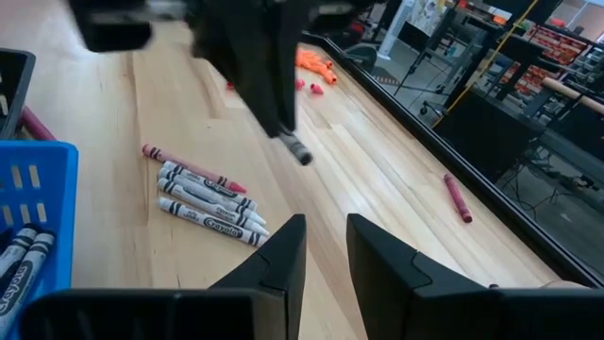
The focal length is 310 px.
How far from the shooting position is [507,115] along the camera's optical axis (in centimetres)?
206.8

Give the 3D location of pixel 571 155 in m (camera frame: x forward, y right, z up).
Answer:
(2.060, 1.850, 0.110)

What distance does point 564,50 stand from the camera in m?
2.574

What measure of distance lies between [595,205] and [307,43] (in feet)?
9.162

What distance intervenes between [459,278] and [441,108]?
11.523 ft

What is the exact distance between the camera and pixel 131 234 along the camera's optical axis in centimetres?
19.4

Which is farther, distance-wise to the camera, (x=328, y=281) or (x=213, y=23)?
(x=328, y=281)

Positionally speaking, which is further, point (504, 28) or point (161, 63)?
point (504, 28)

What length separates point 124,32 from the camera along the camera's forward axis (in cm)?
16.4

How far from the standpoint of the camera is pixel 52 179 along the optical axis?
0.163 meters

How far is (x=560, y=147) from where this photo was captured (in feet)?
6.908

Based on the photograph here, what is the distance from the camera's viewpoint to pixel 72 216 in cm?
13.1

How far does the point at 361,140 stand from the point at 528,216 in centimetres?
21.8

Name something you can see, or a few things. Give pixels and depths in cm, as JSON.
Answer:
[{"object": "single red crayon", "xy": [457, 197], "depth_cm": 36.8}, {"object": "pink crayon", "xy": [193, 169], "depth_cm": 25.1}]

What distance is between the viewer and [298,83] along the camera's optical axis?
0.471 m

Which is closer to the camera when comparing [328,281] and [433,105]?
[328,281]

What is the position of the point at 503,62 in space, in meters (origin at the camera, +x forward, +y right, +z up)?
(2.546, 1.711, 0.917)

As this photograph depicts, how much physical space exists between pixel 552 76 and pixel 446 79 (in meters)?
1.436
